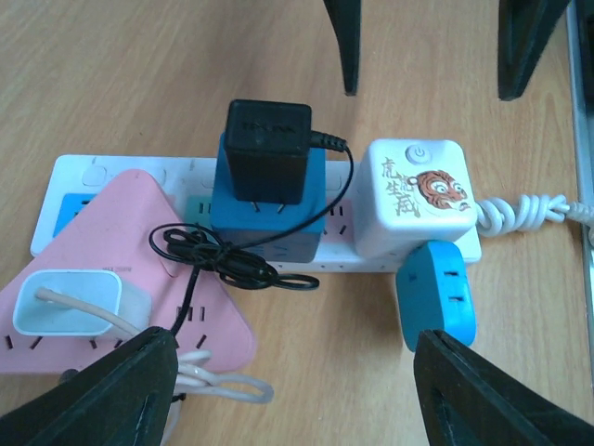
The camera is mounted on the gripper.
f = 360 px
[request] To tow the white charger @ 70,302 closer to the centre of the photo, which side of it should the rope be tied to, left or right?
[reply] right
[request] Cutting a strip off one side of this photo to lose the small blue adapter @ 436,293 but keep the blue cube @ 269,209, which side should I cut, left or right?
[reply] right
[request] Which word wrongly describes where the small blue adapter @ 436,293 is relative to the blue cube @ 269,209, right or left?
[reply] left
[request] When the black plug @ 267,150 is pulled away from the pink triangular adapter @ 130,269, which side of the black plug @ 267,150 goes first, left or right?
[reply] right
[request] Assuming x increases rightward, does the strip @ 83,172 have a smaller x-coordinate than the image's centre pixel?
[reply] yes
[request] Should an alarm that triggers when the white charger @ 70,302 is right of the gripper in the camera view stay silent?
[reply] yes
